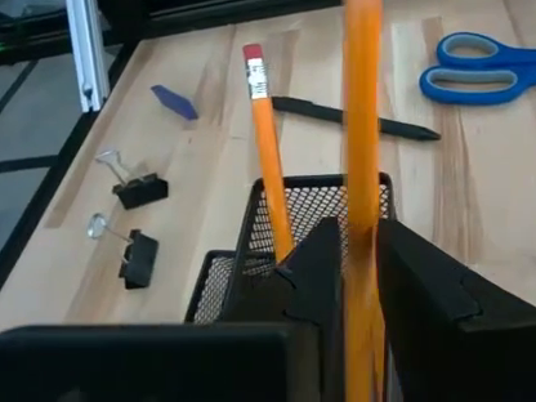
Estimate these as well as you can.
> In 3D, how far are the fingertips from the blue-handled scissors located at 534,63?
25 centimetres
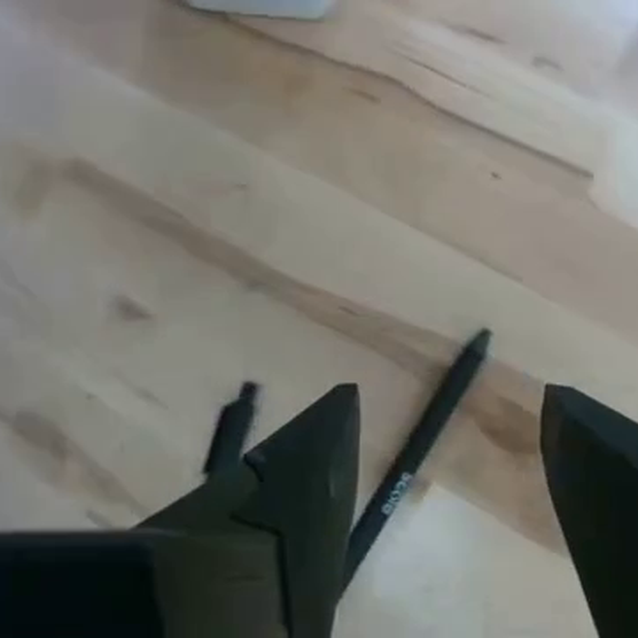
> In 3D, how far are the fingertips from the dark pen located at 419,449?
13 centimetres
